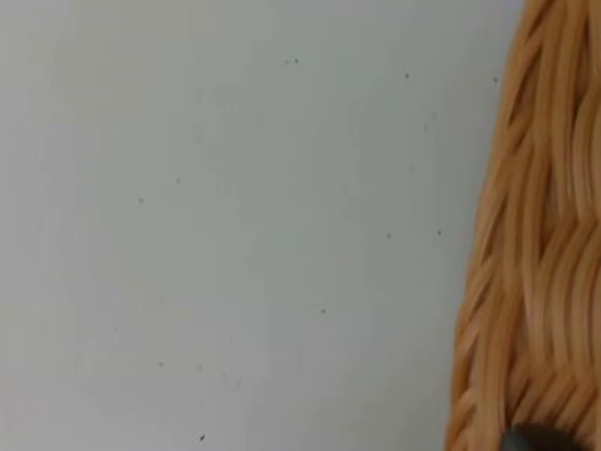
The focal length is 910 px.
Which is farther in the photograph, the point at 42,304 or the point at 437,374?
the point at 437,374

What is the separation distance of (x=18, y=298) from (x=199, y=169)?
0.05 m

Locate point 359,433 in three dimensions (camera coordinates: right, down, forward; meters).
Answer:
(0.015, 0.054, 0.239)

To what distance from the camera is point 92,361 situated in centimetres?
20.3

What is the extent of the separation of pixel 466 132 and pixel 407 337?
6.0 cm

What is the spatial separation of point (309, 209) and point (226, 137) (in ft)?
0.10

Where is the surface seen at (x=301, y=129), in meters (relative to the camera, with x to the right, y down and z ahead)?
(0.000, -0.024, 0.230)

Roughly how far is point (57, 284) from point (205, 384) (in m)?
0.04

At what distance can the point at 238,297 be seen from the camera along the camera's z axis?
221mm

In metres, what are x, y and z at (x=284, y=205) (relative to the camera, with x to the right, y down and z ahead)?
(-0.004, -0.005, 0.227)

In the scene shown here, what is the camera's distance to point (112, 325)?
0.674 ft

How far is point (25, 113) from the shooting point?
0.20 m

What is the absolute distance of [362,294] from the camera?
0.24 m

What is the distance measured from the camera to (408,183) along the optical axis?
0.25 m

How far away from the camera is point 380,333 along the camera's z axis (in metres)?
0.24

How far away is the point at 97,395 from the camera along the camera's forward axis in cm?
20.4

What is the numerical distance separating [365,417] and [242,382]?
3.8 cm

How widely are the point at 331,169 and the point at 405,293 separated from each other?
0.132 ft

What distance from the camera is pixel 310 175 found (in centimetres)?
23.1

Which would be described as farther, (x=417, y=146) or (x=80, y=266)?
(x=417, y=146)
